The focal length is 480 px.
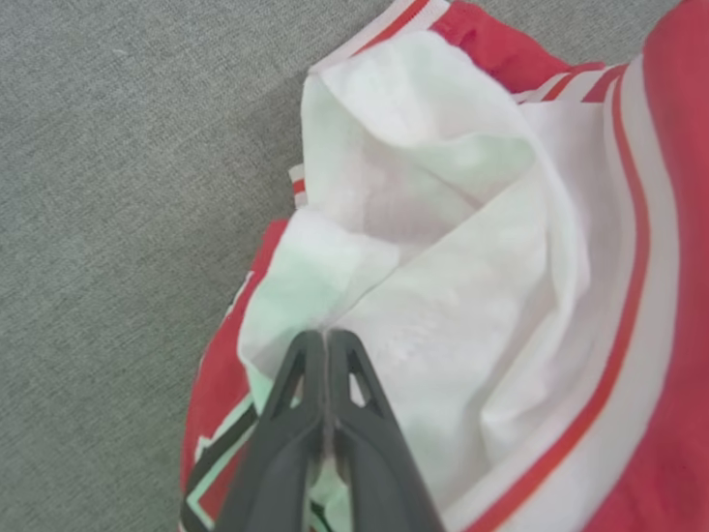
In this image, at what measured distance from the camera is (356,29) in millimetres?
165

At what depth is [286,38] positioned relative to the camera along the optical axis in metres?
0.160

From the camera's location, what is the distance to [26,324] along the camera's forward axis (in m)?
0.141

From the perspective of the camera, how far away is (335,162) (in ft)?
0.403

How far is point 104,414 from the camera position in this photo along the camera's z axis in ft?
0.471

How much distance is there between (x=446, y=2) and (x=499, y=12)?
31 millimetres

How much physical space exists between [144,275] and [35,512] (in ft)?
0.263

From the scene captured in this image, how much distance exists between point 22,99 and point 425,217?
5.21 inches

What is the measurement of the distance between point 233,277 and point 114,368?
0.046 metres

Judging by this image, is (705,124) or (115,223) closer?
(705,124)

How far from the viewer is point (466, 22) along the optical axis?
0.158 meters

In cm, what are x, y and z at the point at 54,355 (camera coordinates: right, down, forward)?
(-9.3, 2.8, 14.2)

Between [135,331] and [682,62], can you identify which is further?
[135,331]

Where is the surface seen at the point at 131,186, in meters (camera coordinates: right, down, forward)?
(-0.071, -0.026, 0.148)

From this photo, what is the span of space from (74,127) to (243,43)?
0.201 ft

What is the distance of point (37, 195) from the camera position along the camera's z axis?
0.143 m

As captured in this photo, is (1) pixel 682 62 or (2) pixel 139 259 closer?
(1) pixel 682 62

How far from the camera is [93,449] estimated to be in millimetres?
143

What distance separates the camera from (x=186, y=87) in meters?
0.153

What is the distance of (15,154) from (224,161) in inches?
2.56

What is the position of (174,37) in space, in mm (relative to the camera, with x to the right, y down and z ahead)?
(-60, -76, 154)
